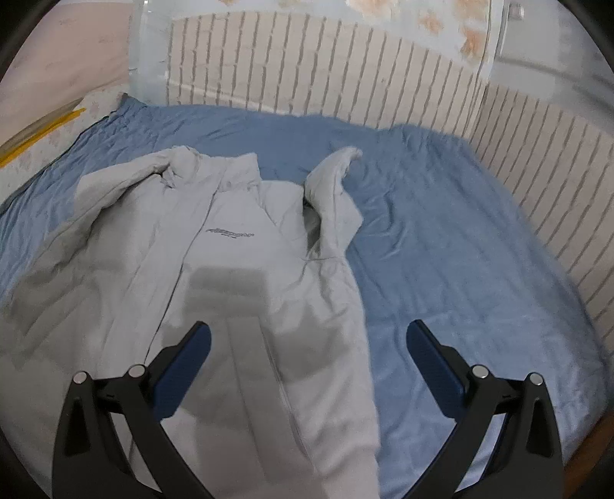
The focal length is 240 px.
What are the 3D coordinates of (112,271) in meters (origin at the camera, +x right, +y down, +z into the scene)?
(-0.273, 0.026, 0.247)

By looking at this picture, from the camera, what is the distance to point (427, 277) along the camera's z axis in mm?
398

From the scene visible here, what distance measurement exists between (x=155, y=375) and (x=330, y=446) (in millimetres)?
166

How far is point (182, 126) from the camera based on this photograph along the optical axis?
0.760 m

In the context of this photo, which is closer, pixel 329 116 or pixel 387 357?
pixel 387 357

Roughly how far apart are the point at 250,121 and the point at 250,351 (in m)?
0.939

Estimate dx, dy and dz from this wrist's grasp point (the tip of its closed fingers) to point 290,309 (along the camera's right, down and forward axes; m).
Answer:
(-0.021, 0.031, 0.143)

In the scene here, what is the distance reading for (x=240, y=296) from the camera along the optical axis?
0.271 m

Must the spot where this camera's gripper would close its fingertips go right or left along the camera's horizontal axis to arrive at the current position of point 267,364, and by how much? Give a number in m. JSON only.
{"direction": "left", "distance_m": 0.040}

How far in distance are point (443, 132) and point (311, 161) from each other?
99.0cm

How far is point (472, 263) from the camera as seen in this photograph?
1.473 feet

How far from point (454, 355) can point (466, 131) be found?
1.538 metres

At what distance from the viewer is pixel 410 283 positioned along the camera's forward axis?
384 millimetres

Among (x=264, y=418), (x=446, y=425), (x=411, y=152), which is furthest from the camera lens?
(x=411, y=152)

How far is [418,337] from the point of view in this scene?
0.097 meters

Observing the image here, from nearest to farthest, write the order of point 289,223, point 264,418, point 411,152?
point 264,418
point 289,223
point 411,152

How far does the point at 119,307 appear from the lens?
0.688ft

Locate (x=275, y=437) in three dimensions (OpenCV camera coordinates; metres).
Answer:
(-0.027, 0.155, 0.152)

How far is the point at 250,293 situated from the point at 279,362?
9.4 cm

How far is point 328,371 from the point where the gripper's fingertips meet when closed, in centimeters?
11.6

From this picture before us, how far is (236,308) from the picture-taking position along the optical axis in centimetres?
26.0

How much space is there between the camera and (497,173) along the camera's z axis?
0.888 meters

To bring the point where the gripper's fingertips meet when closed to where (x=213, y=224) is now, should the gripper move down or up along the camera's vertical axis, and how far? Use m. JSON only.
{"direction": "up", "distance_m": 0.080}

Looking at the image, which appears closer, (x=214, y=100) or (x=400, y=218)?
(x=400, y=218)

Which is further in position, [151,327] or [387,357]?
[387,357]

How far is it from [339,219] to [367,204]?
0.768 ft

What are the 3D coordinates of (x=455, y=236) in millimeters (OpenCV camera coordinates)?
(375, -41, 513)
